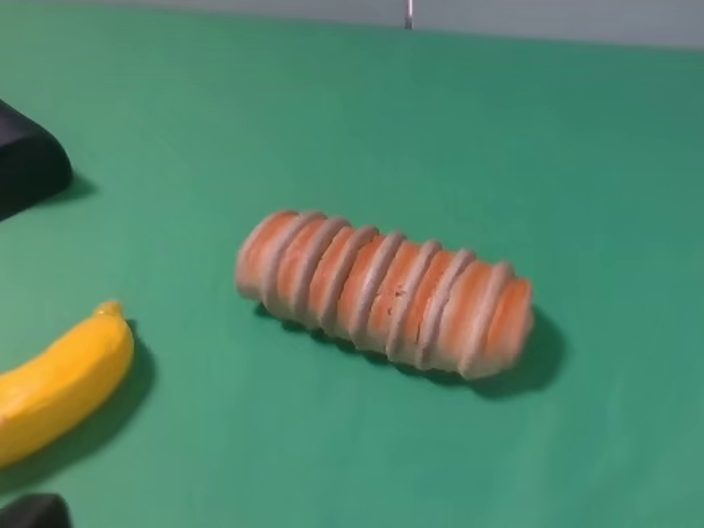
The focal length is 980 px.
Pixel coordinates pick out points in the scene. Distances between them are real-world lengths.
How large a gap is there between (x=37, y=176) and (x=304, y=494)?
0.26 metres

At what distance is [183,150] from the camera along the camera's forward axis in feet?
1.98

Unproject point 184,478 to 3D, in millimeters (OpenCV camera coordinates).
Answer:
(-73, 94, 436)

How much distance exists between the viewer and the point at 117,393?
47.2 centimetres

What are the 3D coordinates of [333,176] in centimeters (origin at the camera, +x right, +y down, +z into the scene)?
(-1.1, -5.2, 58.6)

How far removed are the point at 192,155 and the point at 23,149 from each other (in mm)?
95

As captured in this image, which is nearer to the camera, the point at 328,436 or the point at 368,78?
the point at 328,436

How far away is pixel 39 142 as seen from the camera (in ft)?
1.84

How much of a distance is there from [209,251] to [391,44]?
0.23 metres

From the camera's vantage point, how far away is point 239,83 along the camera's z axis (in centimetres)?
65.7

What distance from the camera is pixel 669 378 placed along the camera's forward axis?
1.543 ft

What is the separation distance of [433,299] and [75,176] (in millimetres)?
247

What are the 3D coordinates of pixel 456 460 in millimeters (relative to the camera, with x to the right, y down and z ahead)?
(47, 89, 438)

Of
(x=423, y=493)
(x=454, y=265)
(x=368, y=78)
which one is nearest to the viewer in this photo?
(x=423, y=493)

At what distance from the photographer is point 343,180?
0.58 m

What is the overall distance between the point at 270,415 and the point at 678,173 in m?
0.29

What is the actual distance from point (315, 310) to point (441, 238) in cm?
10.4

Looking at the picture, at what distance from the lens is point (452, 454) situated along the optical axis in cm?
44.1

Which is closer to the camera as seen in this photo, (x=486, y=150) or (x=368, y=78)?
(x=486, y=150)

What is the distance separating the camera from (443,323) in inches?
17.84

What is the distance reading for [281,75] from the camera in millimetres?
663

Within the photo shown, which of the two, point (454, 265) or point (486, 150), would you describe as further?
point (486, 150)

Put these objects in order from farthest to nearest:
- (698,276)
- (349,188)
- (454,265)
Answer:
1. (349,188)
2. (698,276)
3. (454,265)
